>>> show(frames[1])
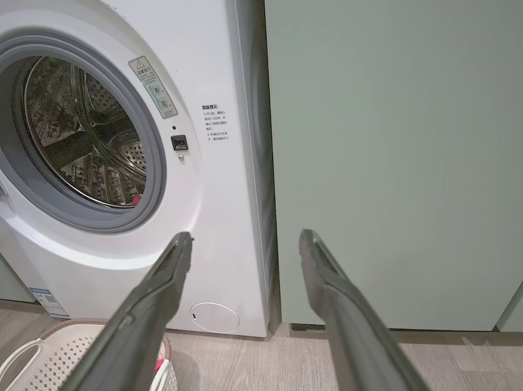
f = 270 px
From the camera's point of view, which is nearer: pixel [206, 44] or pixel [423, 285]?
pixel [206, 44]
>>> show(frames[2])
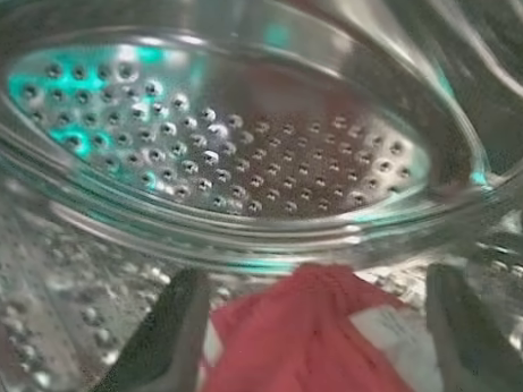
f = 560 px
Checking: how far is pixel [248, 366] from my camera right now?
28.5 cm
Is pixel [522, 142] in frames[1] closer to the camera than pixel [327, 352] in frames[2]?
no
